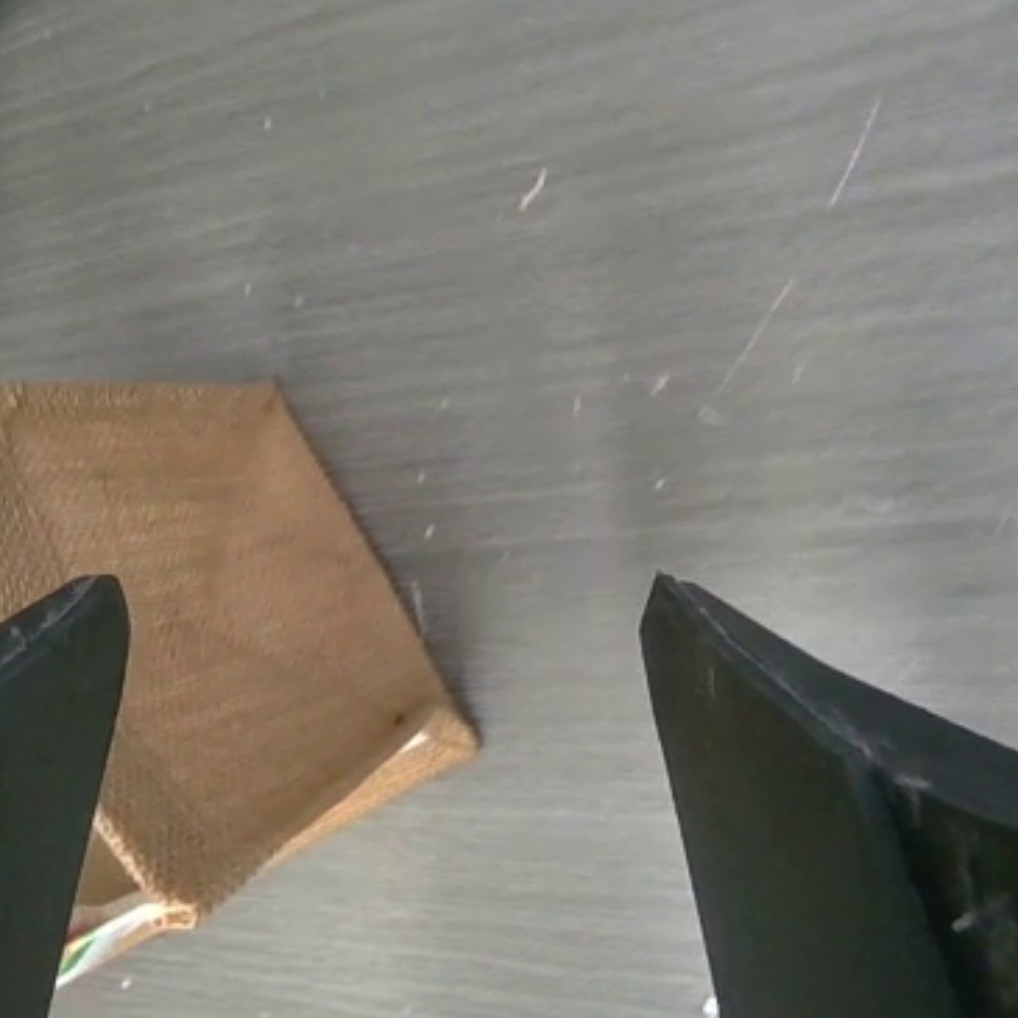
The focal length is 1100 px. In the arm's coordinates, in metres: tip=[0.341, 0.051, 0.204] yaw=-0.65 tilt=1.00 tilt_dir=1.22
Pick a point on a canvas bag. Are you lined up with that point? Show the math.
Canvas bag: at (285, 707)
Spot straight below the gripper: (666, 564)
Offset right in the image: about -0.078 m
Offset up in the image: about -0.033 m
Image right, in the arm's axes = (cos(yaw), sin(yaw)) = (cos(-0.65), sin(-0.65)) = (0.796, -0.605)
Image up, in the arm's axes = (-sin(yaw), cos(yaw)) = (0.605, 0.796)
Move = offset right * image right + offset up * image up = -0.078 * (0.796, -0.605) + (-0.033) * (0.605, 0.796) = (-0.082, 0.021) m
Target = tip + move = (0.341, 0.051) + (-0.082, 0.021) = (0.259, 0.072) m
Length of the move = sqrt((-0.082)^2 + 0.021^2) = 0.085 m
Lined up (within 0.02 m)? 0.085 >= 0.02, so no
